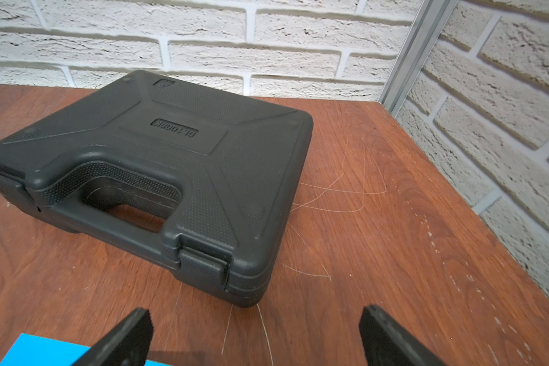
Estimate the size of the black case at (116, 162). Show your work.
Real span ≈ 22.2 cm
Edges: (16, 132), (288, 213)
Span in the image = sqrt((288 - 16)^2 + (213 - 132)^2) = 284 px
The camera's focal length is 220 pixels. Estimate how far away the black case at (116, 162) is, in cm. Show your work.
Depth = focal length * real span / span in the image = 220 * 22.2 / 284 = 17.2 cm
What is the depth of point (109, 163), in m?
0.17
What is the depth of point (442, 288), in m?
0.19
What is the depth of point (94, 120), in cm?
19.8
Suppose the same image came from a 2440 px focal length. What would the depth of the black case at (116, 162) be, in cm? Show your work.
Depth = focal length * real span / span in the image = 2440 * 22.2 / 284 = 190.7 cm
